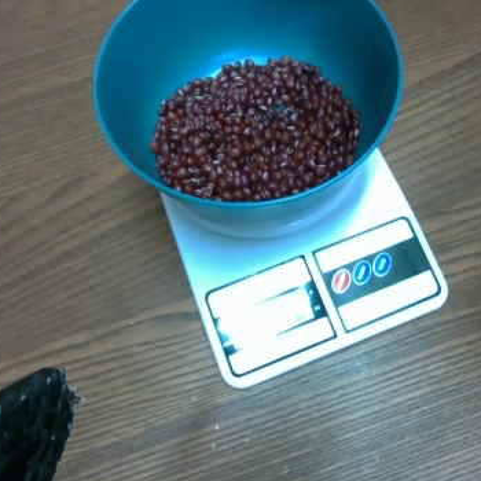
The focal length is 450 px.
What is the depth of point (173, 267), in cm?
31.1
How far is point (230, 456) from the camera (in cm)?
26.8
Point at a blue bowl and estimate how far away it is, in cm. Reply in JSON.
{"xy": [184, 30], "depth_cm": 29.0}
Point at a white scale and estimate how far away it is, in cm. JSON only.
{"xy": [301, 292], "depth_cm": 28.3}
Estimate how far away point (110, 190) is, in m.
0.333
